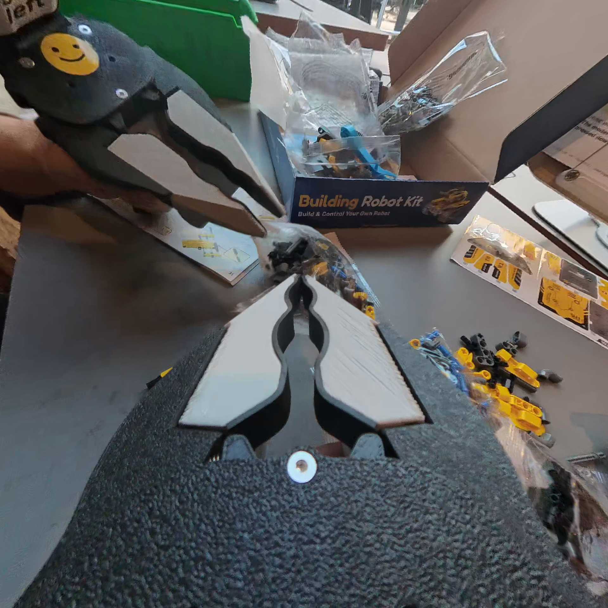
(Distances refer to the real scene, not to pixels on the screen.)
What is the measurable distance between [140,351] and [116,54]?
0.186m

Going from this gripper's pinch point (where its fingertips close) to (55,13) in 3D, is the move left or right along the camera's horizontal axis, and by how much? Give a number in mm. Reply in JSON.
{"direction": "left", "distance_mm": 138}

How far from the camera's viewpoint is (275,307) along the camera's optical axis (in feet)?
0.351

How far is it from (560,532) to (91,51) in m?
0.389

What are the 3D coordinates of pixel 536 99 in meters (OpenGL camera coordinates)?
(0.259, 0.227, -0.284)

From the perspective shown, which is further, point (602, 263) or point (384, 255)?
point (602, 263)

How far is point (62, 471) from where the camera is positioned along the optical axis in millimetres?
138

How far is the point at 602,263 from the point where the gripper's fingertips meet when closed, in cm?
43.3

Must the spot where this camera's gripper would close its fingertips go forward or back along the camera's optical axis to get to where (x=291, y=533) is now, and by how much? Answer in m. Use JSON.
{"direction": "back", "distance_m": 0.110}

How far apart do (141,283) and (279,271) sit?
0.115m

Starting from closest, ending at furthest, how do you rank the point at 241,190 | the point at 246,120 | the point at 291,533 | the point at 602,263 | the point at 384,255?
the point at 291,533
the point at 384,255
the point at 241,190
the point at 602,263
the point at 246,120

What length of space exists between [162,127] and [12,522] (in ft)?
0.791

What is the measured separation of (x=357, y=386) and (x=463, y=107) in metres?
0.444

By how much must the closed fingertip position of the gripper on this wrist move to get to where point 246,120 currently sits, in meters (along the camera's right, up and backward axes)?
(-0.093, 0.284, -0.261)

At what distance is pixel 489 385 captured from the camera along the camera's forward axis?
0.205 meters

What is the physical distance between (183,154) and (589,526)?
1.154ft

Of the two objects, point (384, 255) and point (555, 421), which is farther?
point (384, 255)

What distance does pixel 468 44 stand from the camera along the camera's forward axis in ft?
1.018

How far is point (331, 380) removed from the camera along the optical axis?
7.5 centimetres

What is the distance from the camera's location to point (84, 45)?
0.484ft

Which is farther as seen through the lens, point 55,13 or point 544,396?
point 544,396

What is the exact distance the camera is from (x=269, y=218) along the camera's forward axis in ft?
0.936

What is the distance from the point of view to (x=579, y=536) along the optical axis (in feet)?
0.472

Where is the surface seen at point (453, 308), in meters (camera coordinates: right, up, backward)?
(0.148, -0.005, -0.252)

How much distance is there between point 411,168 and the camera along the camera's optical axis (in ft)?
1.311

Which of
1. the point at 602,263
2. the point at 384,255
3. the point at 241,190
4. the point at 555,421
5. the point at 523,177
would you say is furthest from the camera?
the point at 523,177

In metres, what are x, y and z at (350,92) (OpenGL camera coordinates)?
(0.052, 0.238, -0.287)
